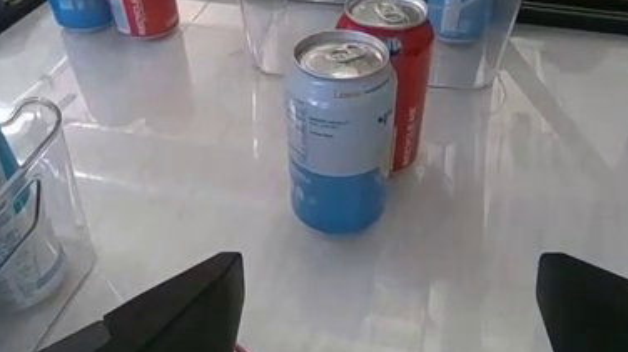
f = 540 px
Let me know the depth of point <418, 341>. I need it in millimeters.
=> 314
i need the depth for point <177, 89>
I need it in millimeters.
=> 514
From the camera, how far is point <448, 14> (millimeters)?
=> 464
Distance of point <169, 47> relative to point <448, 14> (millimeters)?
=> 286
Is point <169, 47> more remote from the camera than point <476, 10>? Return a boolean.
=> true
